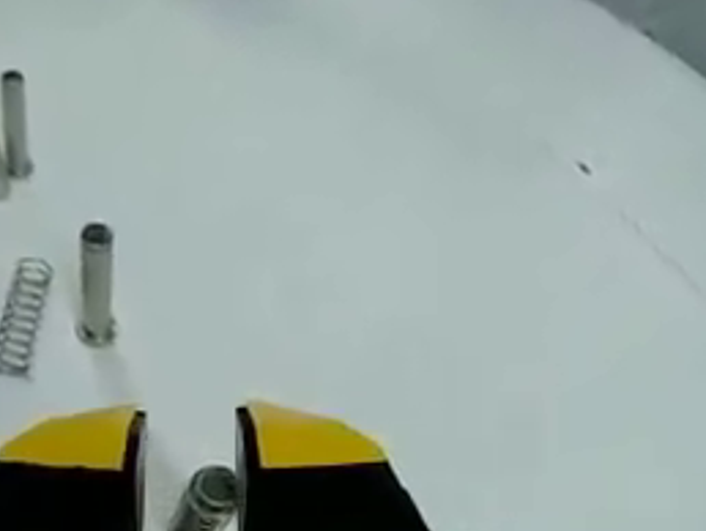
The estimated depth of the spring at 203,510 from the camera is 14 cm.
Out of the surface at 69,34 and the surface at 455,428, closest to the camera is the surface at 455,428.
The surface at 504,513 has a depth from the camera of 22 cm.
Comparing how far the surface at 318,444 and the surface at 488,321 are from the camera, the farther is the surface at 488,321.
